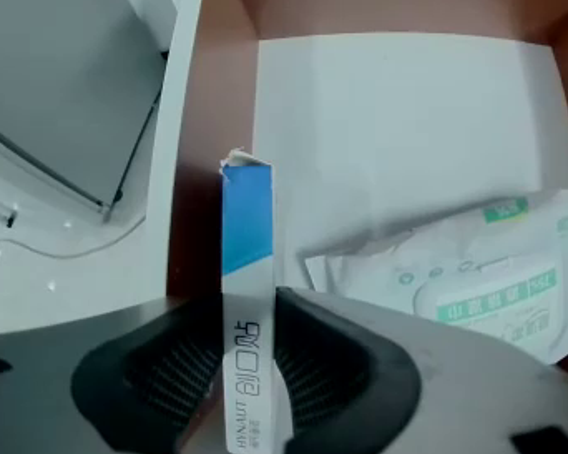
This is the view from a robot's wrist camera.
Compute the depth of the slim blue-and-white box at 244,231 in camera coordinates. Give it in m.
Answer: approx. 0.099 metres
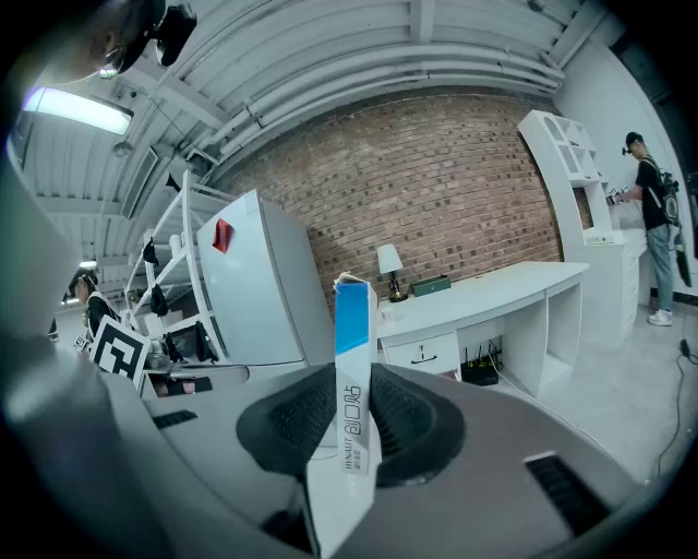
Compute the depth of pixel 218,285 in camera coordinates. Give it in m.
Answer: approx. 0.797 metres
